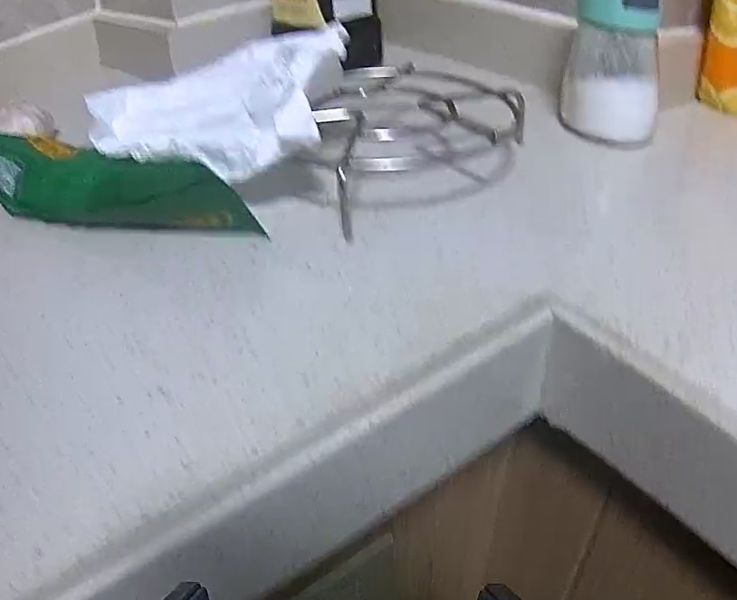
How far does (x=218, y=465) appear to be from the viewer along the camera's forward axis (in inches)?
7.94

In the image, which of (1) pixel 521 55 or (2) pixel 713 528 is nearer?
(2) pixel 713 528

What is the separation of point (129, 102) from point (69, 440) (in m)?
0.188

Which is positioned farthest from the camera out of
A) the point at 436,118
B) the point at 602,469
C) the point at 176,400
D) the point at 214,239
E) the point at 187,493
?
the point at 436,118

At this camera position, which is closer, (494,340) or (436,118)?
(494,340)

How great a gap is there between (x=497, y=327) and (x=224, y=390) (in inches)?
4.01

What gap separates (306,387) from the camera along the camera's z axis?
230 mm

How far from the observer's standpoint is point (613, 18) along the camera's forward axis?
0.356m

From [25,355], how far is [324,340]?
0.126m

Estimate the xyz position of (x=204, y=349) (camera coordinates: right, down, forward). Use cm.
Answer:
(-6.2, 1.8, 24.9)

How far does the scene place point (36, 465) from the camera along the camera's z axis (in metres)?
0.205

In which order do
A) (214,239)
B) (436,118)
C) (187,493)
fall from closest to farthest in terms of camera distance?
(187,493), (214,239), (436,118)

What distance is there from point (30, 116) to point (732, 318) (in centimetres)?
46.2

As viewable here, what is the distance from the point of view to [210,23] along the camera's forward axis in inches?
20.15

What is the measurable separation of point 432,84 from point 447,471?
0.330 metres

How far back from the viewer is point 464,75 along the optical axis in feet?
1.660

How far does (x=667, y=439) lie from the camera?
0.220 metres

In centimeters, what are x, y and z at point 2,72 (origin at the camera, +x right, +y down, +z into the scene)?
(-35.6, -24.6, 58.1)

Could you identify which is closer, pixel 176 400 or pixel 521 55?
pixel 176 400

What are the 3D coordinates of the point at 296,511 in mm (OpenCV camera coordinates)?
(-23, 67, 206)

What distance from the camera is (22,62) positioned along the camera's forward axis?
59.0 centimetres

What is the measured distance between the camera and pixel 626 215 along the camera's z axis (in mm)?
325

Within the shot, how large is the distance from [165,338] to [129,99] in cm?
14.6
